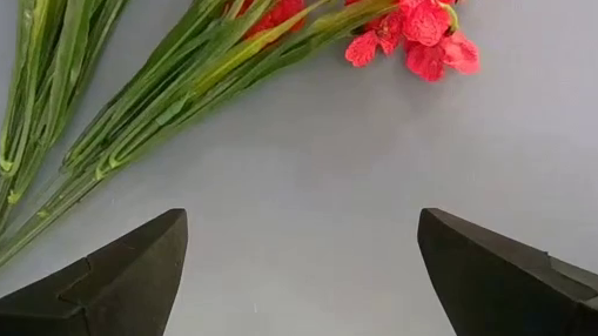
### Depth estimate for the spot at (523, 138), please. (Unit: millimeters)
172 mm

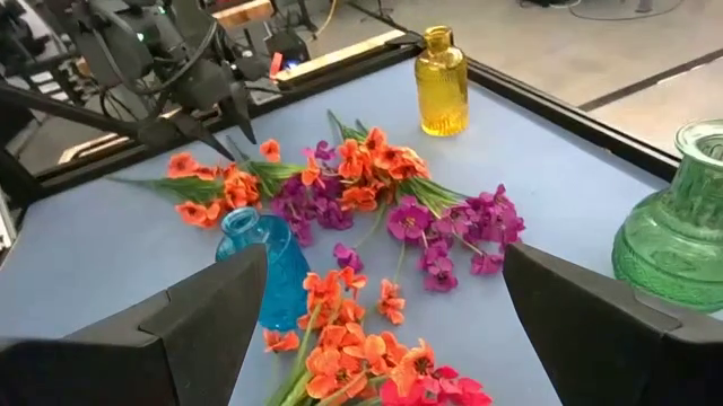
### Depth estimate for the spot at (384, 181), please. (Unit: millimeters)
388 mm

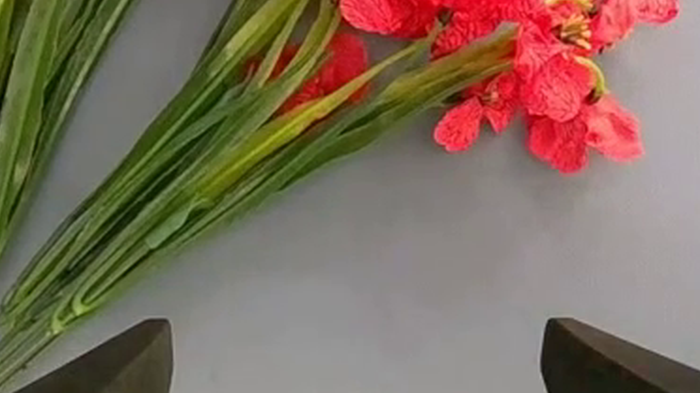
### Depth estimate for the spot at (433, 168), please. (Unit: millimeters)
177 mm

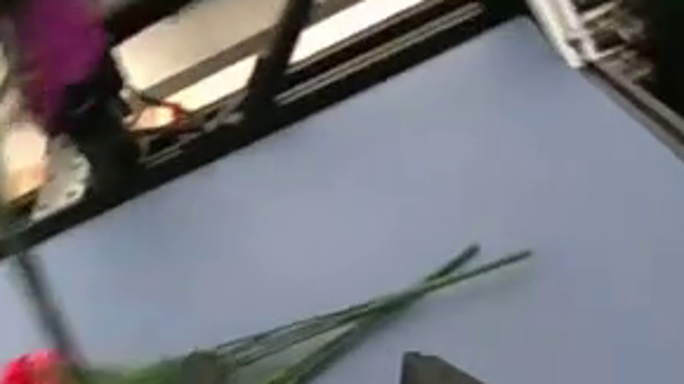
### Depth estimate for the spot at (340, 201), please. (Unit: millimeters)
543 mm

